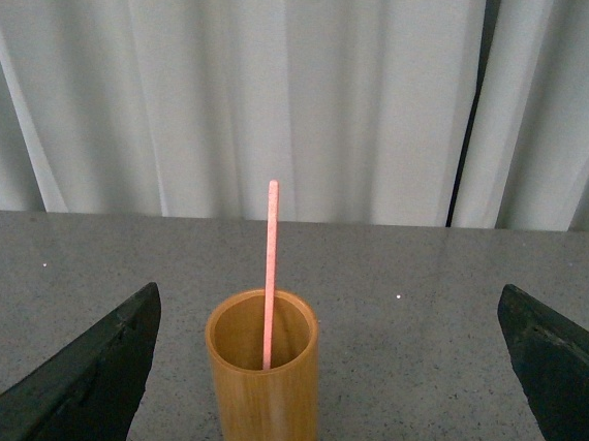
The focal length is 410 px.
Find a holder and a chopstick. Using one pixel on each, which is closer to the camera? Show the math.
Holder: at (264, 383), depth ≈ 26.2 cm
Chopstick: at (270, 270), depth ≈ 31.4 cm
Comparison: 26.2 < 31.4
Answer: holder
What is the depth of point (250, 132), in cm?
60.2
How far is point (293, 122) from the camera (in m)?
0.574
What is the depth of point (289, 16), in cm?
49.9
